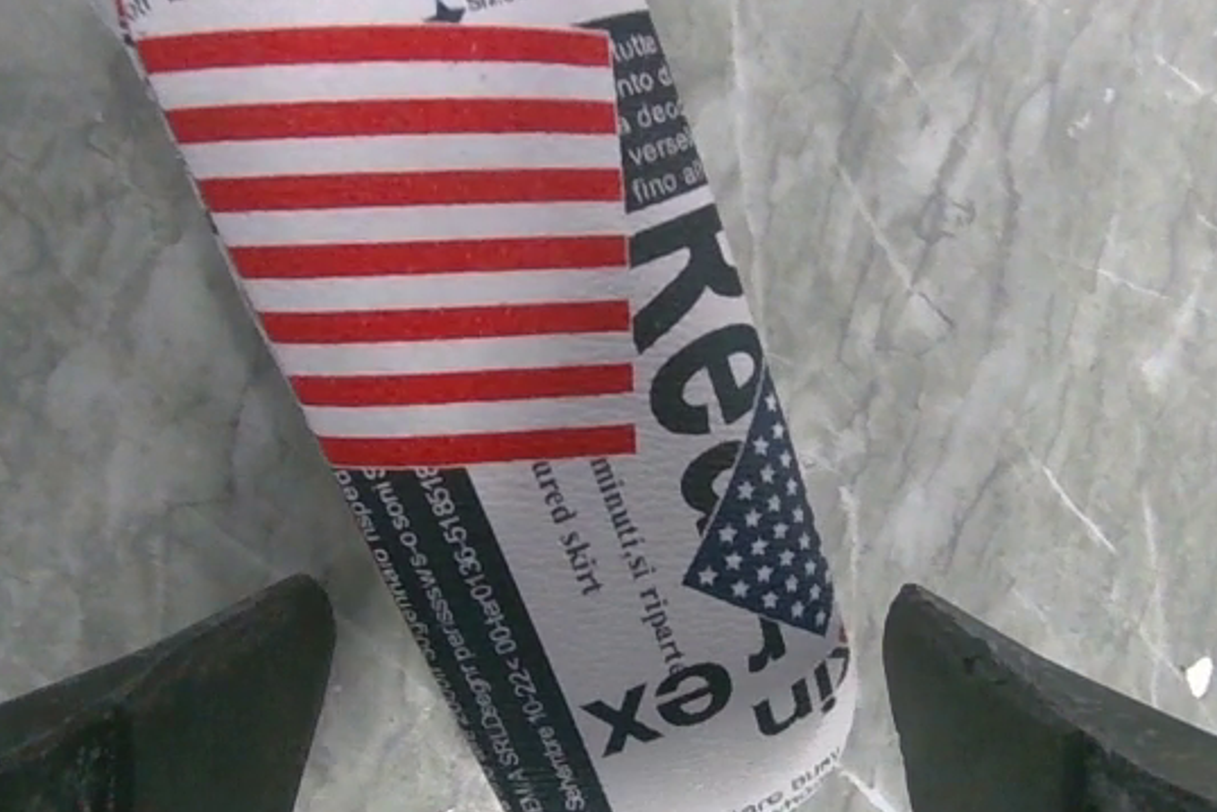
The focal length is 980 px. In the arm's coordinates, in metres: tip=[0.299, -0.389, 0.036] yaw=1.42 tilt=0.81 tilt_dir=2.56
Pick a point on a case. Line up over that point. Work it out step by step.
Case: at (503, 385)
Where the gripper would land: (602, 595)
Gap right in the image ≈ -0.019 m
Gap up in the image ≈ 0.033 m
Image right, in the arm's axes = (cos(yaw), sin(yaw)) = (cos(1.42), sin(1.42)) = (0.150, 0.989)
Image up, in the arm's axes = (-sin(yaw), cos(yaw)) = (-0.989, 0.150)
Move = gap right × image right + gap up × image up = -0.019 × (0.150, 0.989) + 0.033 × (-0.989, 0.150) = (-0.035, -0.014) m
Target = tip + move = (0.299, -0.389) + (-0.035, -0.014) = (0.264, -0.403) m
Length of the move = √((-0.035)² + (-0.014)²) = 0.038 m
Lined up before moving (within 0.02 m)? 0.038 ≥ 0.02, so no
